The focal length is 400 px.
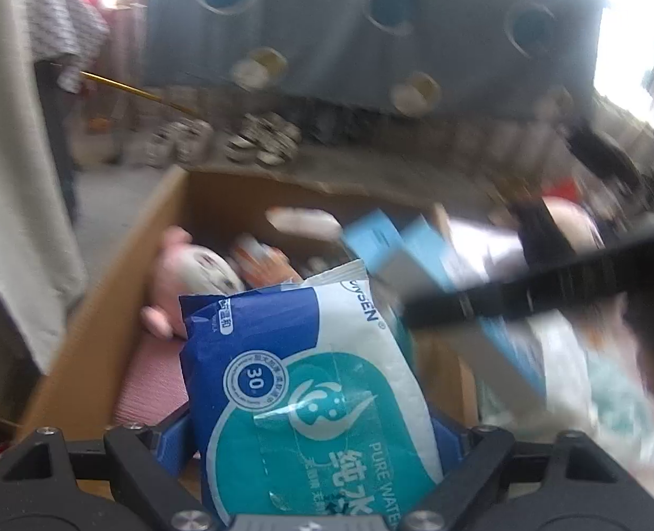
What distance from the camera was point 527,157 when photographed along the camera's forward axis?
1.595 metres

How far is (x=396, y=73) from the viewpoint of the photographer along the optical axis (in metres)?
1.349

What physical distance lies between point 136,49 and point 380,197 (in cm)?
149.3

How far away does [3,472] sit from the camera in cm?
5.7

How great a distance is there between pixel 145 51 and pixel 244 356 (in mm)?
1615

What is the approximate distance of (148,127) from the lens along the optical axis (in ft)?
4.963

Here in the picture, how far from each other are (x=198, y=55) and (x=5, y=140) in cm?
98.7

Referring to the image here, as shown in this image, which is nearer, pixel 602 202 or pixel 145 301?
pixel 145 301

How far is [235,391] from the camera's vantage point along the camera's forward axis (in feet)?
0.375

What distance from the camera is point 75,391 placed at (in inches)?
8.91

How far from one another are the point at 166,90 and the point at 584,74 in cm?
170.9

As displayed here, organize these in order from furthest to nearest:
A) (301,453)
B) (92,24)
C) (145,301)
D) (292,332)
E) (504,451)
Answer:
(92,24), (145,301), (292,332), (301,453), (504,451)

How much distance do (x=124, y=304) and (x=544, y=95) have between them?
1.631 m

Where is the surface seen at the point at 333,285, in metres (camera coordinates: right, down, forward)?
(0.002, 0.007, 0.137)

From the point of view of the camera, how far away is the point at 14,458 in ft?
0.208

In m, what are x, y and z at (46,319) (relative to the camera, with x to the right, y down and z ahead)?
(-0.596, 0.098, 0.690)

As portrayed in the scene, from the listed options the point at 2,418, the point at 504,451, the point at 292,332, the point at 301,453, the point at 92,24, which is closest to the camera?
the point at 504,451

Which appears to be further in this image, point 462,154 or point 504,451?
point 462,154

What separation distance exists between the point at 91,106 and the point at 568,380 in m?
1.855

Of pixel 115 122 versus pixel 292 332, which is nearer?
pixel 292 332

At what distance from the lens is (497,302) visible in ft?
0.409

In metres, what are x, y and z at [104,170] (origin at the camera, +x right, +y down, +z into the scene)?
(-0.832, -0.387, 1.315)

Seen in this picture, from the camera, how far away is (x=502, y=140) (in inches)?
61.54
